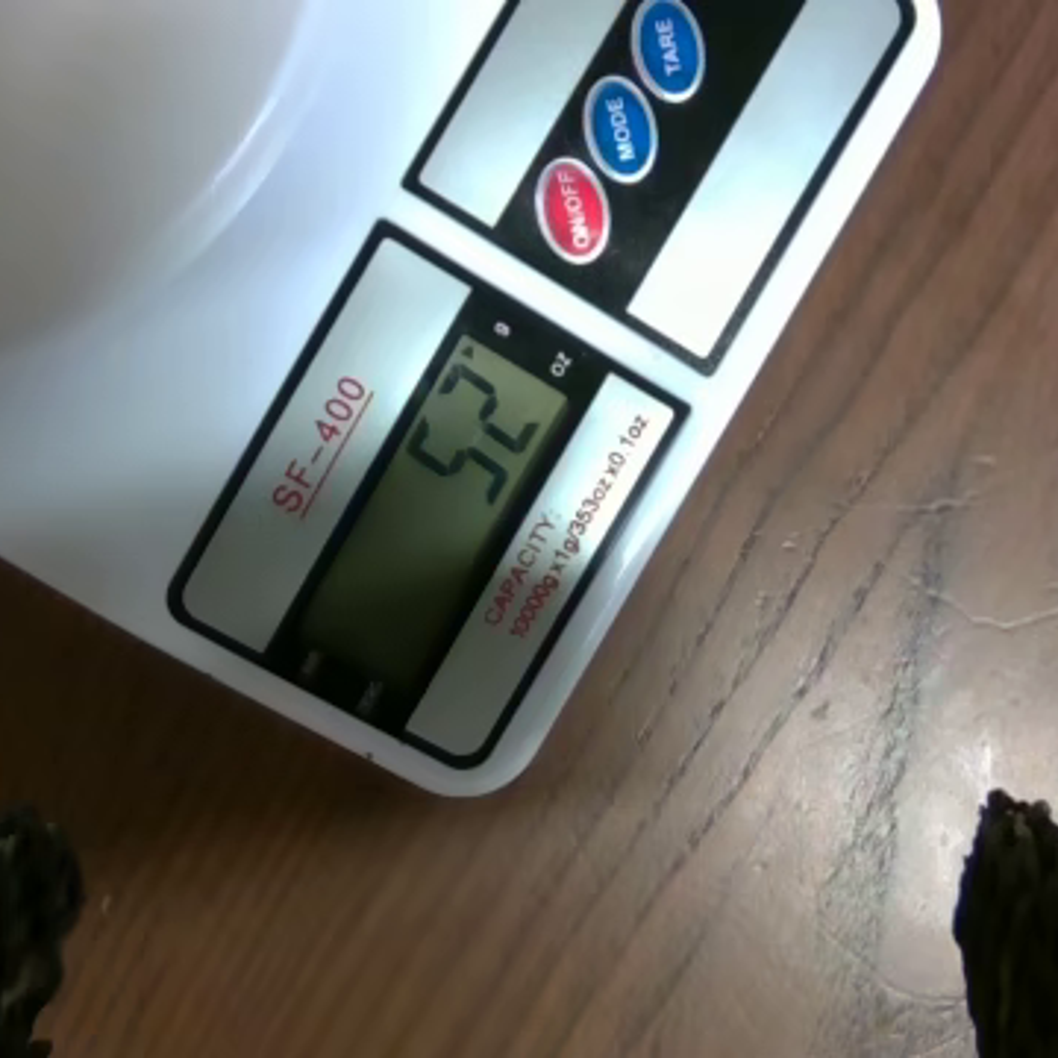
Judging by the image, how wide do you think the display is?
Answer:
A grasp on the display requires a jaw opening of about 1.9 centimetres.
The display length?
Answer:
The estimate for the length of the display is 5.3 centimetres.
